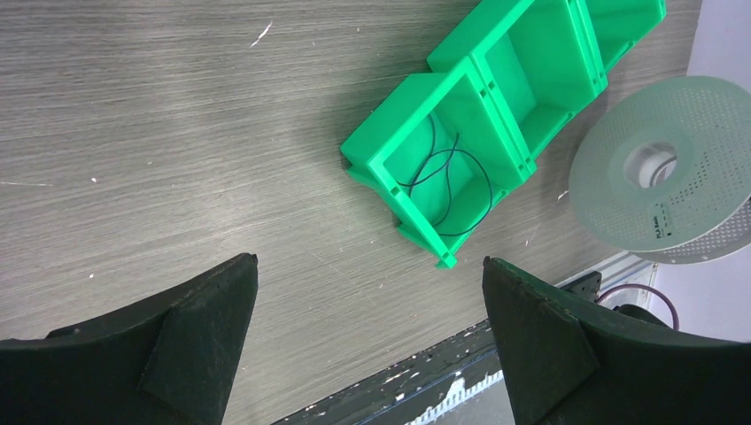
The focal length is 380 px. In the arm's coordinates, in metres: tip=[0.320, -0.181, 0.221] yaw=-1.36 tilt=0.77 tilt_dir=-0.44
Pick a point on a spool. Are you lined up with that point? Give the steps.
Spool: pixel (627, 198)
Where the gripper would land, going straight down: (248, 178)
Gap right in the image ≈ 0.395 m
Gap up in the image ≈ -0.045 m
Image right, in the arm's axes = (cos(yaw), sin(yaw)) = (cos(-1.36), sin(-1.36)) = (0.209, -0.978)
Image up, in the arm's axes = (-sin(yaw), cos(yaw)) = (0.978, 0.209)
Move = gap right × image right + gap up × image up = 0.395 × (0.209, -0.978) + (-0.045) × (0.978, 0.209) = (0.039, -0.396) m
New position = tip + move = (0.320, -0.181) + (0.039, -0.396) = (0.359, -0.577) m
Distance to move = √(0.039² + (-0.396)²) = 0.398 m
Lined up (within 0.02 m)? 0.398 ≥ 0.02, so no
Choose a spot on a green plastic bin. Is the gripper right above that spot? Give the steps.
Green plastic bin: pixel (525, 39)
Where the gripper would land, going straight down: (248, 178)
Gap right in the image ≈ 0.282 m
Gap up in the image ≈ 0.124 m
Image right, in the arm's axes = (cos(yaw), sin(yaw)) = (cos(-1.36), sin(-1.36)) = (0.209, -0.978)
Image up, in the arm's axes = (-sin(yaw), cos(yaw)) = (0.978, 0.209)
Move = gap right × image right + gap up × image up = 0.282 × (0.209, -0.978) + 0.124 × (0.978, 0.209) = (0.180, -0.250) m
New position = tip + move = (0.320, -0.181) + (0.180, -0.250) = (0.500, -0.431) m
Distance to move = √(0.180² + (-0.250)²) = 0.308 m
Lined up (within 0.02 m)? 0.308 ≥ 0.02, so no
